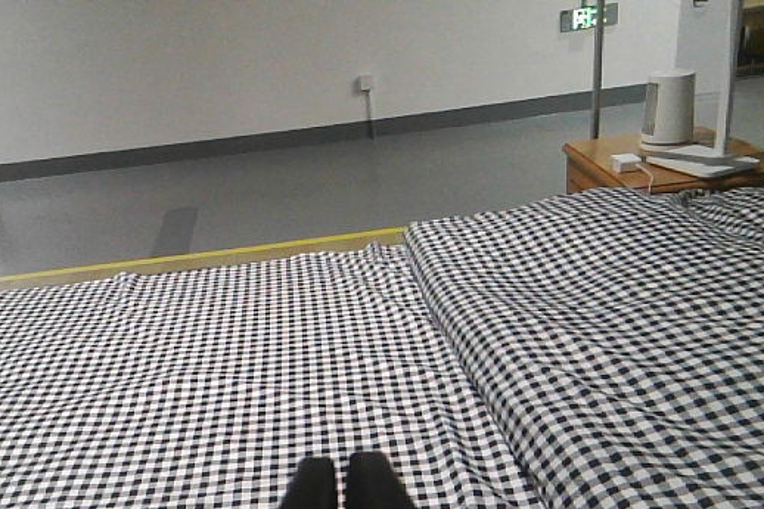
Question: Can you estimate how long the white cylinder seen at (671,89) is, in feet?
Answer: 0.6

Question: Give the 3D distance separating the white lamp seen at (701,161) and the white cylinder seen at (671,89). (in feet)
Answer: 0.7

